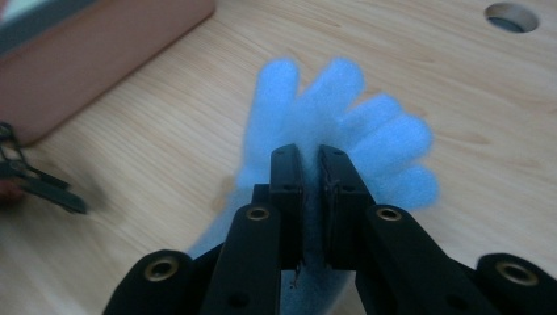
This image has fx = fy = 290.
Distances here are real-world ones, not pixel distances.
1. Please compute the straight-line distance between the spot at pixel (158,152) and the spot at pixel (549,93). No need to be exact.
13 inches
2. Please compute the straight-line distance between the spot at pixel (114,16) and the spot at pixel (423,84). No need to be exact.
10 inches
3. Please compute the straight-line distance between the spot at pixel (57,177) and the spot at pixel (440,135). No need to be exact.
12 inches
